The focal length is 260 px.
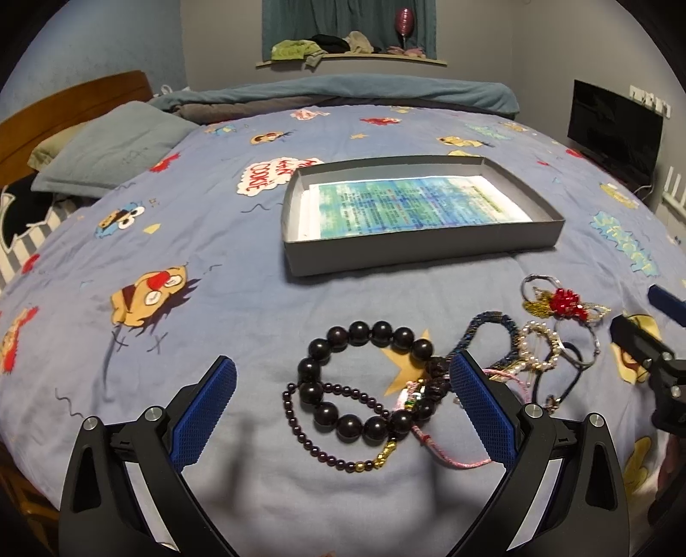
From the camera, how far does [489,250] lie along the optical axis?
0.222 m

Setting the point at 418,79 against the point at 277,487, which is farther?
the point at 418,79

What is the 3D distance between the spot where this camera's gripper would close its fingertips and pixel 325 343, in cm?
3.5

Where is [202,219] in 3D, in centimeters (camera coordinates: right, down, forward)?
(-19.1, -8.7, 31.7)

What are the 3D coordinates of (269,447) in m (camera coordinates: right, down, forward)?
(-0.043, 0.097, 0.129)

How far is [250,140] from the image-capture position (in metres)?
0.614

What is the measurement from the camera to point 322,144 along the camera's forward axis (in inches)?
20.56

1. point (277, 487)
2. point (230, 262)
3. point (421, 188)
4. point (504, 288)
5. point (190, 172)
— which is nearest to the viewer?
point (277, 487)

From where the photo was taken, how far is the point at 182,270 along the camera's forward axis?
24.3 centimetres

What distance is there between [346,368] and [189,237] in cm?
25.6

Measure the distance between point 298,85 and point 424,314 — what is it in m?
1.183

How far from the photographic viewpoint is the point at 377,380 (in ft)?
0.513

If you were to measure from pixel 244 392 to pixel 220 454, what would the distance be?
0.045 m

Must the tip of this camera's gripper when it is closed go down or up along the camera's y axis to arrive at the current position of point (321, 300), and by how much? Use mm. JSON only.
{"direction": "up", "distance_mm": 21}

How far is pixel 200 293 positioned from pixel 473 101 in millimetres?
1331

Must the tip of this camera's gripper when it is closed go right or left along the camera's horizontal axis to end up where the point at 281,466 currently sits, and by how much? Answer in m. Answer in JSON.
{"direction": "left", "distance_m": 0.035}

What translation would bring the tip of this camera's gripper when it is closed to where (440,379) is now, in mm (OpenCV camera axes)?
(58, 23, 11)

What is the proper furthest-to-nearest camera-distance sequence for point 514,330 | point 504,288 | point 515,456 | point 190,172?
point 190,172
point 504,288
point 514,330
point 515,456

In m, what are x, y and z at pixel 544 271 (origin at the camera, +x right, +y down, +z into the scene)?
(0.197, -0.011, 0.203)

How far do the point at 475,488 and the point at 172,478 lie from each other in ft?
0.492

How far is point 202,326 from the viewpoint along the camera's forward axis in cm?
18.2

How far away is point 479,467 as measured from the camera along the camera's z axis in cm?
11.1

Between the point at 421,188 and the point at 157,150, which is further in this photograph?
the point at 157,150

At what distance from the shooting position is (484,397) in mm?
75

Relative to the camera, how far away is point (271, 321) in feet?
0.621

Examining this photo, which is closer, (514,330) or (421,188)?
(514,330)

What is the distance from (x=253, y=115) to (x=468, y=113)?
931mm
